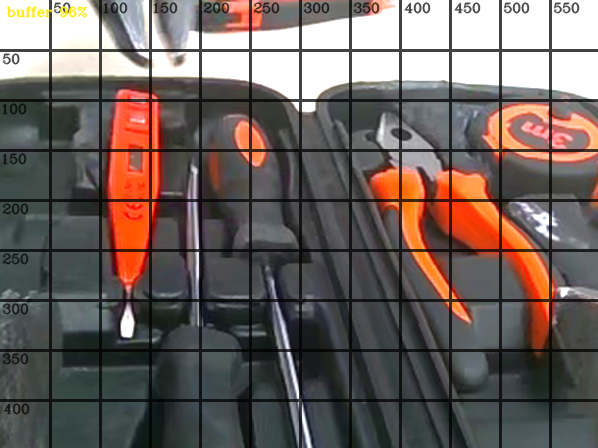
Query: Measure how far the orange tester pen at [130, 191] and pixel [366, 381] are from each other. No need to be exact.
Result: ~109 mm
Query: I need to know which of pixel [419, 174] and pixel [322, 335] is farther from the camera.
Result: pixel [419, 174]
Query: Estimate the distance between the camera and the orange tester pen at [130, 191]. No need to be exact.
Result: ~247 mm
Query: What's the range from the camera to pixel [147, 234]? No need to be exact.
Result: ~234 mm
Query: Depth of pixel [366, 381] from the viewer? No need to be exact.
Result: ~187 mm
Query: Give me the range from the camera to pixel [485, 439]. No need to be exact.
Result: ~188 mm
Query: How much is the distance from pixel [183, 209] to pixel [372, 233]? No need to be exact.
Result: ~67 mm
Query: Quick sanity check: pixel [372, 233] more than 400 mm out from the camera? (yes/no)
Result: no
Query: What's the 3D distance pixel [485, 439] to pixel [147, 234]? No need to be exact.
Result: ~120 mm
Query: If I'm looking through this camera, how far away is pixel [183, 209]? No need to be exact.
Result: ~254 mm
